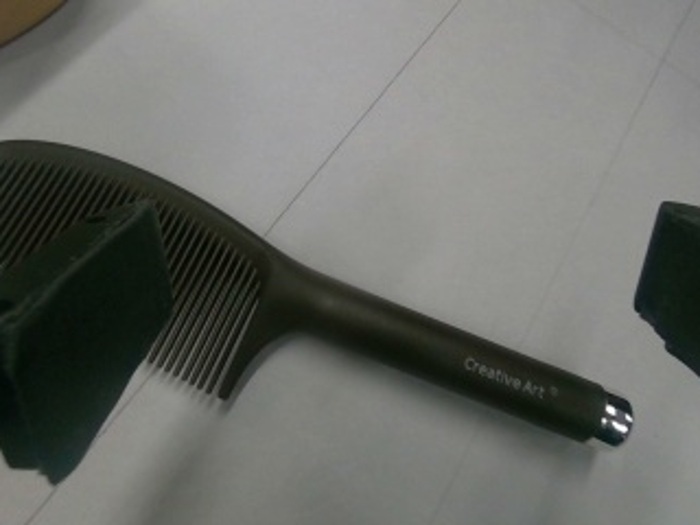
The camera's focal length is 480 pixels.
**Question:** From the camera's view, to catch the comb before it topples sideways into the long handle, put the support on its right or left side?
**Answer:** Right

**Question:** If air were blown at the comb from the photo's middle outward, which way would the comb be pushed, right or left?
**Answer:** Left

